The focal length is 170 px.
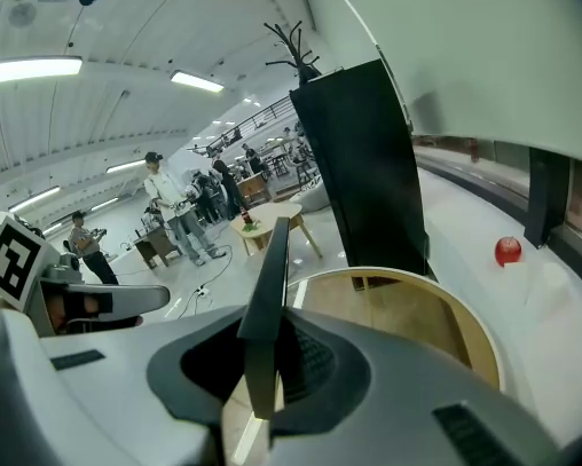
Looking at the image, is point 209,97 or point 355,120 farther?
point 209,97

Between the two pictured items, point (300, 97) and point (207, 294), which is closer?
point (300, 97)

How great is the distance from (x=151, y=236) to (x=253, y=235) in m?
2.846

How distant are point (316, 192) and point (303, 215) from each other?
0.385 metres

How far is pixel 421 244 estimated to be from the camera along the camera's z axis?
2.546ft

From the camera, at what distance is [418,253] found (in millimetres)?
804

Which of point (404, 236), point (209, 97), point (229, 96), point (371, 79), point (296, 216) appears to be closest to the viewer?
point (371, 79)

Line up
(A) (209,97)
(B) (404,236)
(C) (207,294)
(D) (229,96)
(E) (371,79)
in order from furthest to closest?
(D) (229,96) > (A) (209,97) > (C) (207,294) > (B) (404,236) > (E) (371,79)

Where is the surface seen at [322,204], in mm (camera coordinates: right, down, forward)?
(431, -386, 2343)

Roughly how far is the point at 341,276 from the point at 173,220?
2.527 metres

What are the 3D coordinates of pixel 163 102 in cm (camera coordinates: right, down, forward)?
(-230.2, -244.1, 219.8)

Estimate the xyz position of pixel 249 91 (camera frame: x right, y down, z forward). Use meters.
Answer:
(-0.925, -3.469, 3.398)

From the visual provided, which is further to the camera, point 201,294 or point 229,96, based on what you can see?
point 229,96

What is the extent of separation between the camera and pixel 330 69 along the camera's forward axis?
6.516 ft

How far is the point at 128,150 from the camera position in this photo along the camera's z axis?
2.870m

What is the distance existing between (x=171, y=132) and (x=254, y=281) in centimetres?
454.0

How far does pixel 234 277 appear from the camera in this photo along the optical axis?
1.670 m

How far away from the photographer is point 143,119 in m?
2.289

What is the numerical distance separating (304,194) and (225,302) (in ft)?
5.462

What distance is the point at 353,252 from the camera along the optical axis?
2.846ft

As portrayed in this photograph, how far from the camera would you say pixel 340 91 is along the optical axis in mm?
539

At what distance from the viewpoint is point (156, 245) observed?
2.774 metres

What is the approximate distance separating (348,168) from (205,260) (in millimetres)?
2356
